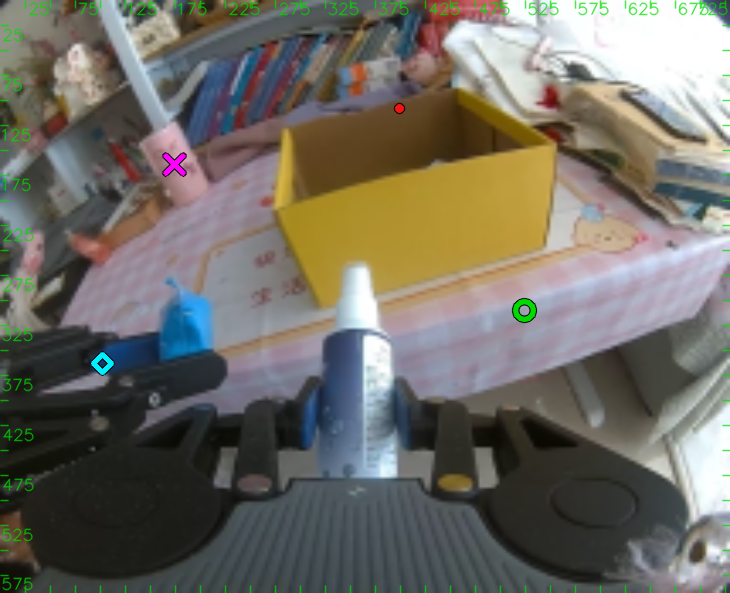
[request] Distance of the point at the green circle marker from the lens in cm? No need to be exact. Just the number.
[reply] 29
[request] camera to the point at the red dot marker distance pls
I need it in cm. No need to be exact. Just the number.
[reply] 38
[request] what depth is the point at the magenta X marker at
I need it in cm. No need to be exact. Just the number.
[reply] 54
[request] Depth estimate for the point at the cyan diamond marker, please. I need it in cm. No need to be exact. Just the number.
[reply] 14
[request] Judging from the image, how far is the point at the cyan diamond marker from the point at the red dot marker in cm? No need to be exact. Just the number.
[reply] 41
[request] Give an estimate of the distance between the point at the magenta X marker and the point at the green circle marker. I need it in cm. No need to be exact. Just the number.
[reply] 61
